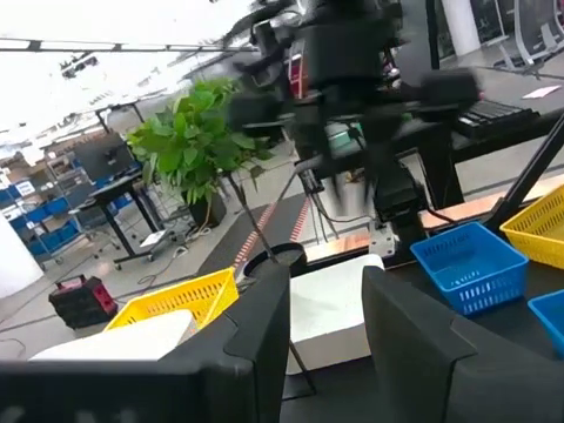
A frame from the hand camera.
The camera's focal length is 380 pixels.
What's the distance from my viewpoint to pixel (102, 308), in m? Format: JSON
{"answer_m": 3.08}
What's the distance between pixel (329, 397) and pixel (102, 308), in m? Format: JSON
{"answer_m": 3.06}
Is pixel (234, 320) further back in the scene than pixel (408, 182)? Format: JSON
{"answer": false}
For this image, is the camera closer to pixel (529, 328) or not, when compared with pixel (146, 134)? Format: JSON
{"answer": true}
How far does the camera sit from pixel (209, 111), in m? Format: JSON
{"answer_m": 0.54}
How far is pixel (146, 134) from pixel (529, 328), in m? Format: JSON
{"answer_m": 0.56}
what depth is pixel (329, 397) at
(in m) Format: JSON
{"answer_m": 0.47}
